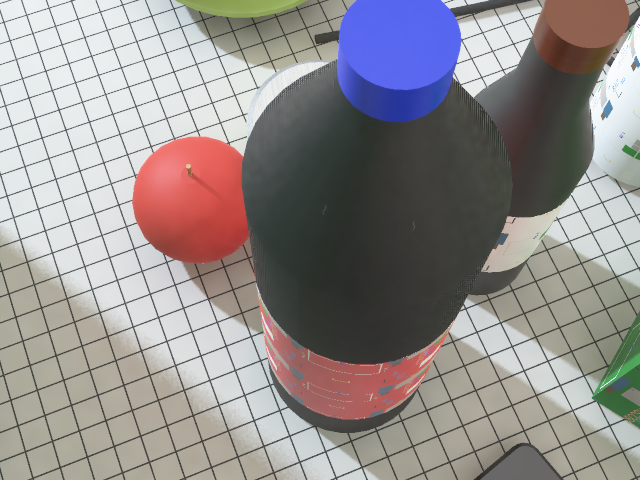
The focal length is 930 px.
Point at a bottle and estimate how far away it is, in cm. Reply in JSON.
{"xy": [371, 214], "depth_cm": 26.1}
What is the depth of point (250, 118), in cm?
53.2
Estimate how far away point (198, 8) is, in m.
0.565
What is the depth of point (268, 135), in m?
0.286
